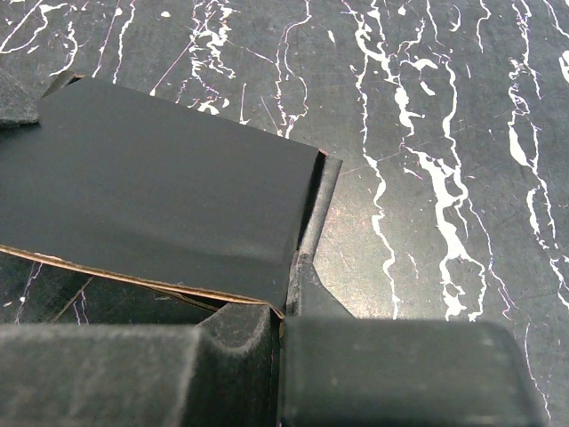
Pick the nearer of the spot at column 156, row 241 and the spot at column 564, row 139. spot at column 156, row 241
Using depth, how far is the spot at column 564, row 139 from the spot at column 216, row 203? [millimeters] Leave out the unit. 220
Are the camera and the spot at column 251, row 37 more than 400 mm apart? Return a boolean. False
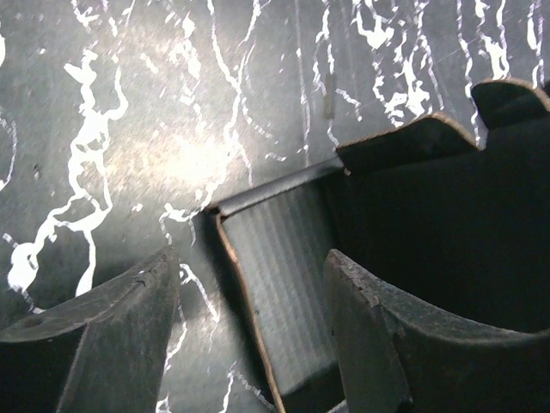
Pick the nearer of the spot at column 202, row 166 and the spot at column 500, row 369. spot at column 500, row 369
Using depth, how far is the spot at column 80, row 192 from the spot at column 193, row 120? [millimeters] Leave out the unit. 69
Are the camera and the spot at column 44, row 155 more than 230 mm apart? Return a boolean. False
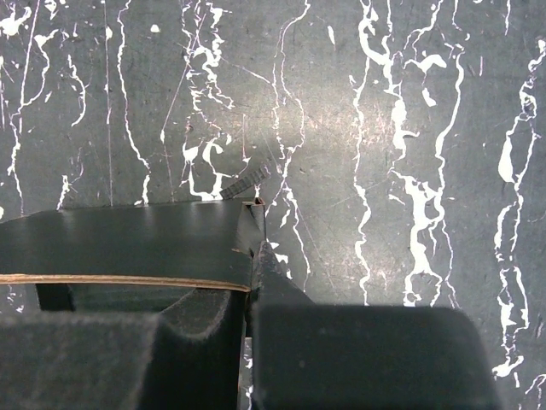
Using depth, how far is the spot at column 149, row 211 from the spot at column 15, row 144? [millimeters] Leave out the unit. 94
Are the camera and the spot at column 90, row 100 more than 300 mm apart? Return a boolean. False
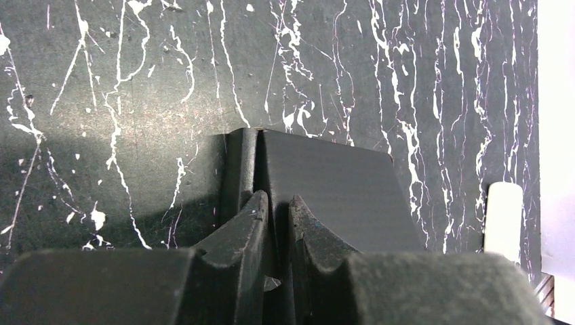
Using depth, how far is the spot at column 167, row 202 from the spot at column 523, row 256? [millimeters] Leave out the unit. 586
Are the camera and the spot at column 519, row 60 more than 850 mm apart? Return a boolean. False
